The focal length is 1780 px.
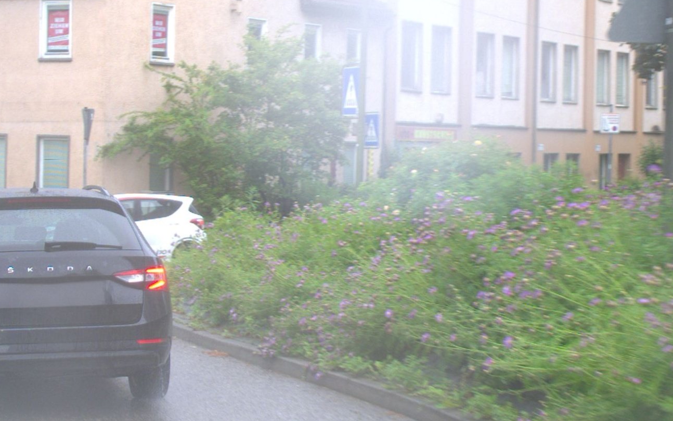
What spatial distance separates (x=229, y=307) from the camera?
17.5 metres

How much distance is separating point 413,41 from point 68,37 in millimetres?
13421

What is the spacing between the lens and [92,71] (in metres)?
38.9

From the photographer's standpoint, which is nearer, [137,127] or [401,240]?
[401,240]

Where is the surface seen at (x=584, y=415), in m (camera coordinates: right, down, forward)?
(1.17, 0.96, 8.47)

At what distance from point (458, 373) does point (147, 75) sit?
1125 inches

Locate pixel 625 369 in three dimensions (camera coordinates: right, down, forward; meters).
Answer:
(1.36, 0.75, 8.45)

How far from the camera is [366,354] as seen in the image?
507 inches

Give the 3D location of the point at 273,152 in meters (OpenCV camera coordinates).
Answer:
(-1.39, -1.27, 39.12)

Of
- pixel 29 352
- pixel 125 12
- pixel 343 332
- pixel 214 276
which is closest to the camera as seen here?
pixel 29 352

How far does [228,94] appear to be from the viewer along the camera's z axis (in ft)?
126

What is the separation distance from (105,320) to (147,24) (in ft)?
95.4

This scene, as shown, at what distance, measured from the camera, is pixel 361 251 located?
14.3 meters

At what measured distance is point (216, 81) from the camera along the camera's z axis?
41.5 metres

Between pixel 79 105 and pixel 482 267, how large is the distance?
29.2 m

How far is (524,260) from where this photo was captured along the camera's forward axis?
10.7 meters

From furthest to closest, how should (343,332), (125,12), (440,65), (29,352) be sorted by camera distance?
1. (440,65)
2. (125,12)
3. (343,332)
4. (29,352)

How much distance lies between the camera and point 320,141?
40045 millimetres

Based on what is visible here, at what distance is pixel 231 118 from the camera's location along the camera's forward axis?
42155 millimetres

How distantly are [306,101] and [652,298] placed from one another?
30981 millimetres

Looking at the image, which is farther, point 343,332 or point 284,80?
point 284,80

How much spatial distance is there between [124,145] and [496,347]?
98.2ft

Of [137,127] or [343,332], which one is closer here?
[343,332]
